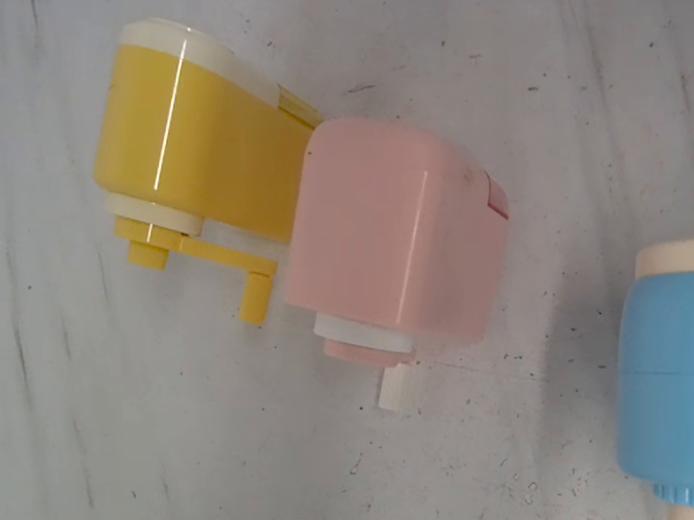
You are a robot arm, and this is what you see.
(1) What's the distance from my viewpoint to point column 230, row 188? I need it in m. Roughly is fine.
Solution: 0.28 meters, roughly.
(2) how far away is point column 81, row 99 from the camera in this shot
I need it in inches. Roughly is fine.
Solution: About 16 inches from the camera.
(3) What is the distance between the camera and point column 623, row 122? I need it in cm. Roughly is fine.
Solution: It's roughly 25 centimeters from the lens.
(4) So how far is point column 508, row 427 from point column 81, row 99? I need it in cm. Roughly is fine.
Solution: Around 28 centimeters.
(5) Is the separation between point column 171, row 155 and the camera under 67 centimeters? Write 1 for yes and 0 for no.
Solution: 1
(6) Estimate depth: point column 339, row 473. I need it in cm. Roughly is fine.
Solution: Point column 339, row 473 sits about 29 centimeters away.
